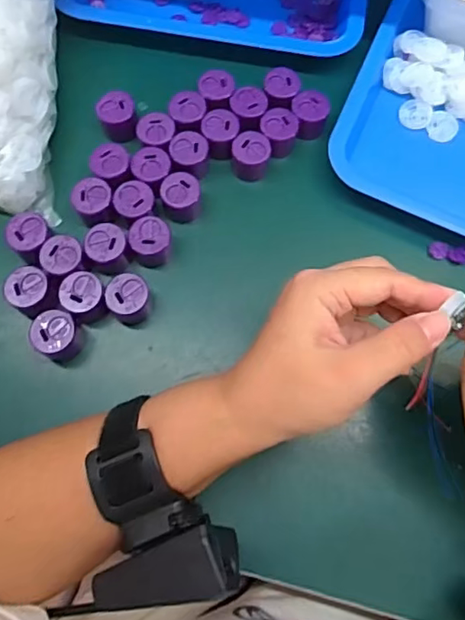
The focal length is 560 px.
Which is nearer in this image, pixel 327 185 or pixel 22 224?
pixel 22 224

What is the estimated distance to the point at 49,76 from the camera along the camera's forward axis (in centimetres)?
40.2

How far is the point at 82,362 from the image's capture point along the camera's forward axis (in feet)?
1.311

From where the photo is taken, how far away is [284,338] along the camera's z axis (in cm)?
27.4

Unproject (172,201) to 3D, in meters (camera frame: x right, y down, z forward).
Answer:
(-0.042, -0.078, 0.387)

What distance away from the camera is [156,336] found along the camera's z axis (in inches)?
15.68

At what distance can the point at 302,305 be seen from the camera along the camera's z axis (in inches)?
10.80

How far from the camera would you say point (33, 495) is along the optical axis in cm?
30.5

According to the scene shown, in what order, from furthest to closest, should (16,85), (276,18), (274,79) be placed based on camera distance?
(276,18) → (274,79) → (16,85)

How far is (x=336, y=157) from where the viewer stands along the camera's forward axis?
40.2 centimetres

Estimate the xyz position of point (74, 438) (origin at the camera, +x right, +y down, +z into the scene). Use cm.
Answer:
(-8.3, 6.5, 31.2)

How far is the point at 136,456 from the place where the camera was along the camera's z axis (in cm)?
28.8

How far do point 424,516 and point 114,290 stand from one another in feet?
0.812

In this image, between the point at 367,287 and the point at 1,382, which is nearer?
the point at 367,287

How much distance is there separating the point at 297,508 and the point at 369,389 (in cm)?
14.7

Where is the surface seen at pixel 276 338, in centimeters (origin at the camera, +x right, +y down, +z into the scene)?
(2.2, 1.2, 27.7)

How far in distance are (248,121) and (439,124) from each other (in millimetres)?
161

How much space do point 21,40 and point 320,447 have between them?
34.3 centimetres

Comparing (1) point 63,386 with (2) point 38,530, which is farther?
(1) point 63,386

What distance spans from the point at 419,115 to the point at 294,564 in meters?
0.338

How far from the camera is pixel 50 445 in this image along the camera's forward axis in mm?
312

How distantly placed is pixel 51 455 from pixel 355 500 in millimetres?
193

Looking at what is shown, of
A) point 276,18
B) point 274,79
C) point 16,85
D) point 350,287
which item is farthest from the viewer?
point 276,18
